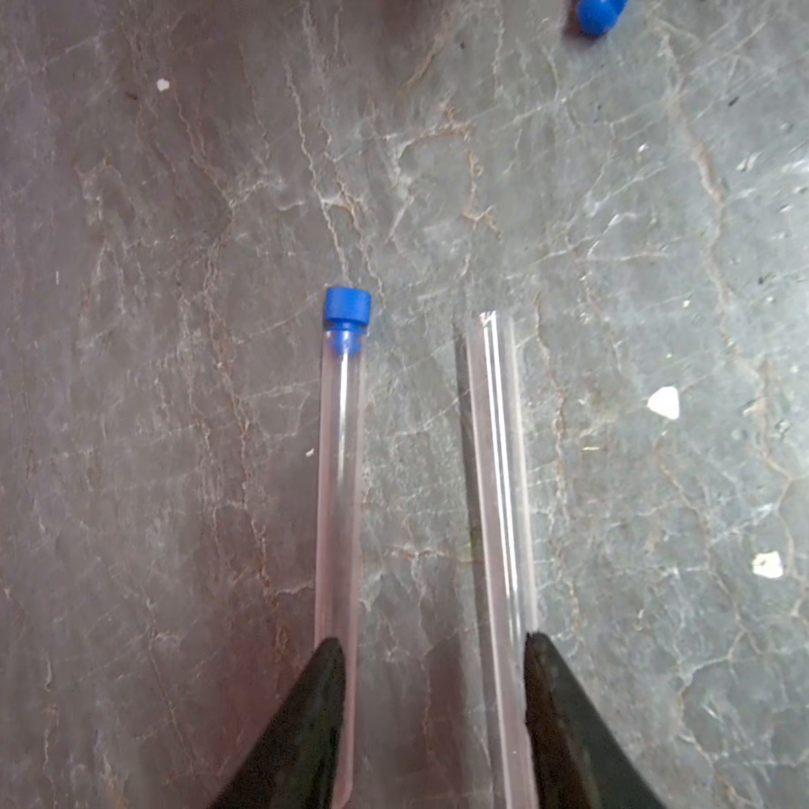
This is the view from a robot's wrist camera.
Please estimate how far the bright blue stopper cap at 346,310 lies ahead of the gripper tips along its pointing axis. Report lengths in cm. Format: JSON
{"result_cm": 8.7}
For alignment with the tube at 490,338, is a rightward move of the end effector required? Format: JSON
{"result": true}
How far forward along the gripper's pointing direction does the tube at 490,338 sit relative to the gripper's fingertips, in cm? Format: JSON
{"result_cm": 8.1}
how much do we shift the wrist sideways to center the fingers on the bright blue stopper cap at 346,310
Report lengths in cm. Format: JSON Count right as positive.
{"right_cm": -3.0}
